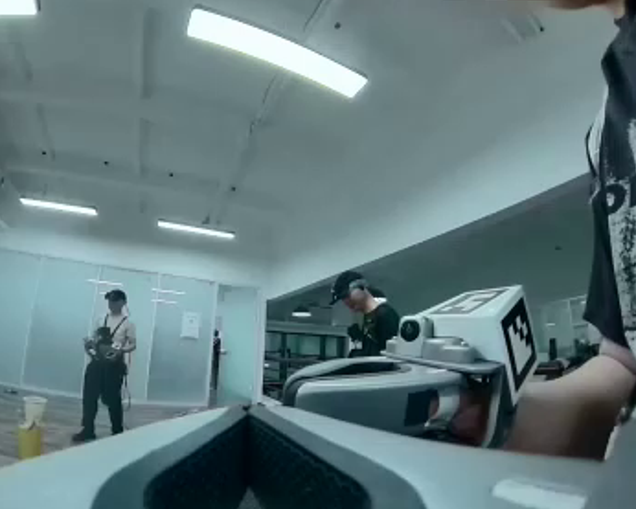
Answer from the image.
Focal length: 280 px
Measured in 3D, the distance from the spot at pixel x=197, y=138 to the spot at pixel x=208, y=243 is 2.4 m.
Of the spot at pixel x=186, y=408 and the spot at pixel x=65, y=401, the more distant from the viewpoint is the spot at pixel x=186, y=408.
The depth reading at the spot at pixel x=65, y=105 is 2.3 m.
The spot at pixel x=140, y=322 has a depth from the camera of 4.1 m.
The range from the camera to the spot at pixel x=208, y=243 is 5.3 m.
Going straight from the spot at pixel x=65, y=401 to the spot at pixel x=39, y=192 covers 3.9 m.
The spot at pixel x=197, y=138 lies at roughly 3.5 m from the camera.
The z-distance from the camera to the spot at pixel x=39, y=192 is 3.4 m.
